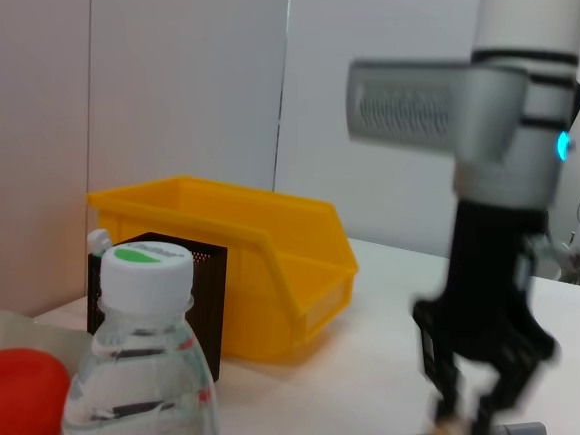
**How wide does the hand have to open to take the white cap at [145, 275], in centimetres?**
3.1 centimetres

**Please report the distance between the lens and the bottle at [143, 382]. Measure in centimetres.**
21.8 centimetres

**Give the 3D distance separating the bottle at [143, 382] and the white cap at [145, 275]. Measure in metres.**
0.040 metres

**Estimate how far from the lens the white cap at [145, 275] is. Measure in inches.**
8.2 inches

